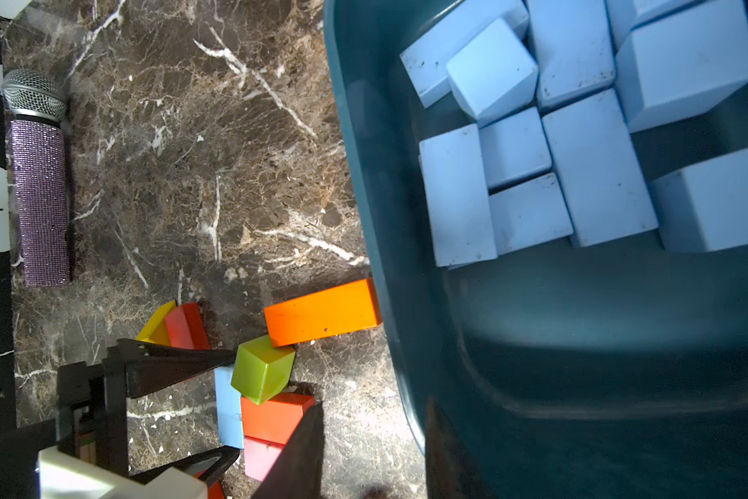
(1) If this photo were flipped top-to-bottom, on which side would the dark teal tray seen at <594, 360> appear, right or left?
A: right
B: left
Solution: A
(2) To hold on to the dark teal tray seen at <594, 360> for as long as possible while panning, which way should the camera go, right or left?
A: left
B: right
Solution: B
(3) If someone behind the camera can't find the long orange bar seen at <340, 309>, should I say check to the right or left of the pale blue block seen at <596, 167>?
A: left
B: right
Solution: A
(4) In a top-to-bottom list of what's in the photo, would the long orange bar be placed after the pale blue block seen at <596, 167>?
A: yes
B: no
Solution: A
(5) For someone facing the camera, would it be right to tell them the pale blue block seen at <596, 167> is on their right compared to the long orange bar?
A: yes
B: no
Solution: B
